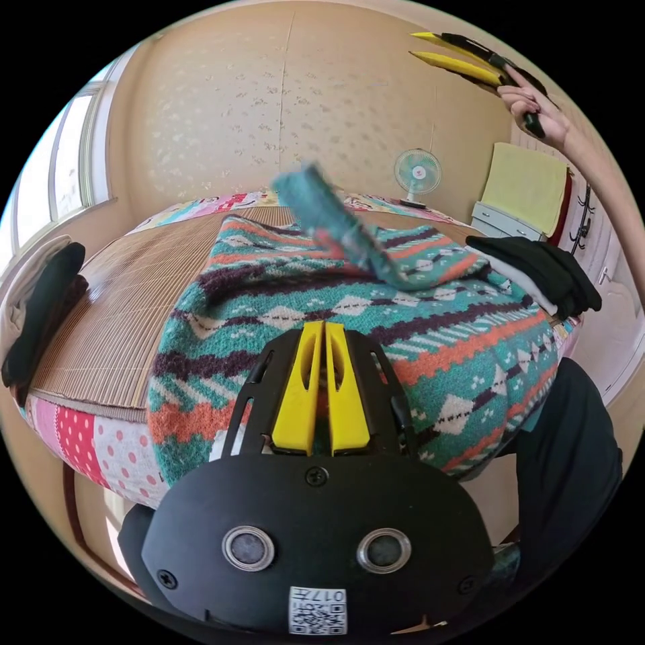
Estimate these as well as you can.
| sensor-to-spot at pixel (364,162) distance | 1373 millimetres. |
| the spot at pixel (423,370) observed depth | 173 millimetres. |
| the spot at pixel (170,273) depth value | 305 millimetres. |
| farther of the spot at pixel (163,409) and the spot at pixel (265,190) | The spot at pixel (265,190). |
